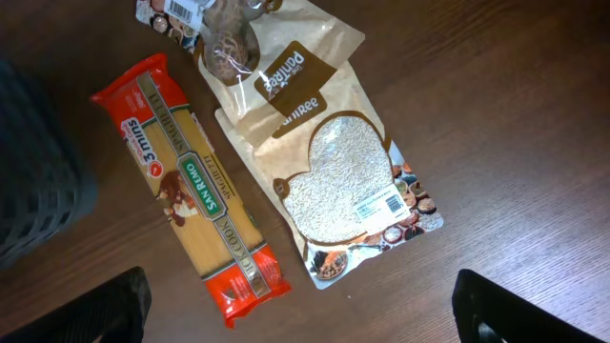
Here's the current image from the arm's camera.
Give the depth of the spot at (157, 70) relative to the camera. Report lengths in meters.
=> 0.347 meters
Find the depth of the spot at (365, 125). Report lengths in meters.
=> 0.336 meters
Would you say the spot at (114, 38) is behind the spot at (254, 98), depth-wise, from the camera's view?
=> yes
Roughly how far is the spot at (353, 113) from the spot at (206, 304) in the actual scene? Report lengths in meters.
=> 0.287 meters
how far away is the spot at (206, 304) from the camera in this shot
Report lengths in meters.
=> 0.377 meters
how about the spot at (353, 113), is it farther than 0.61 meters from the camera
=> no
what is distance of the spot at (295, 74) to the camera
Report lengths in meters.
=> 0.332 meters
